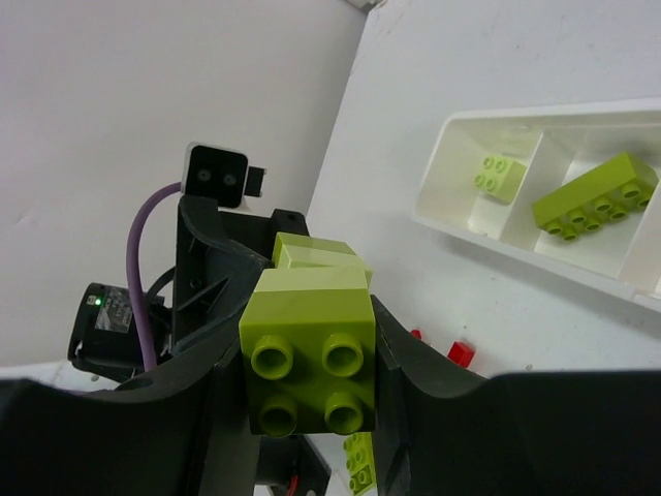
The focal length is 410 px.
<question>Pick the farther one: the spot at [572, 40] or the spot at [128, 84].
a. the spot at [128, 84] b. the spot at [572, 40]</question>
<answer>a</answer>
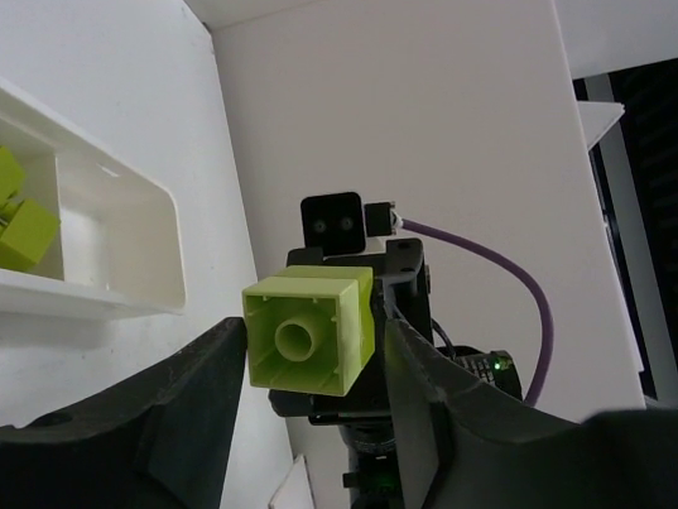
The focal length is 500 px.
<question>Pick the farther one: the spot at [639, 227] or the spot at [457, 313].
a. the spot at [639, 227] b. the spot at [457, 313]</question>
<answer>a</answer>
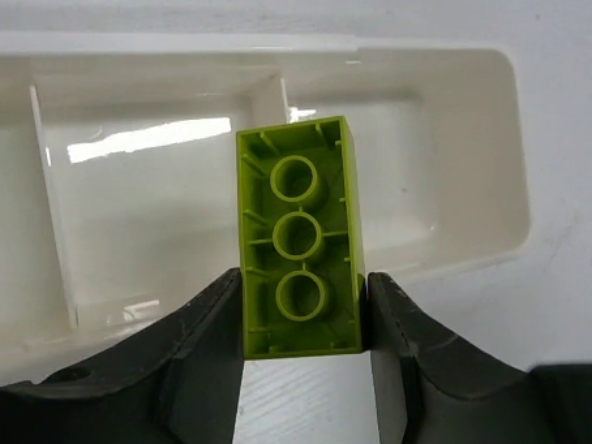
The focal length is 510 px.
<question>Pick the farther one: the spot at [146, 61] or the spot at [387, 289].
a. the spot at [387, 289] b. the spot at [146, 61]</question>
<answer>b</answer>
